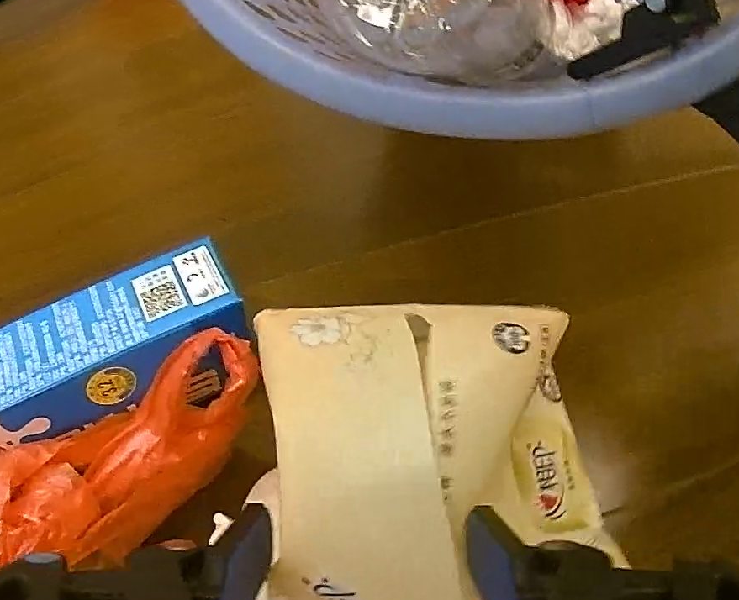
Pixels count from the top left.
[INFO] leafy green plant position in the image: not found
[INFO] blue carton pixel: [93, 354]
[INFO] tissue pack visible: true
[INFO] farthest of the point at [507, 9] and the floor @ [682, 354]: the floor @ [682, 354]
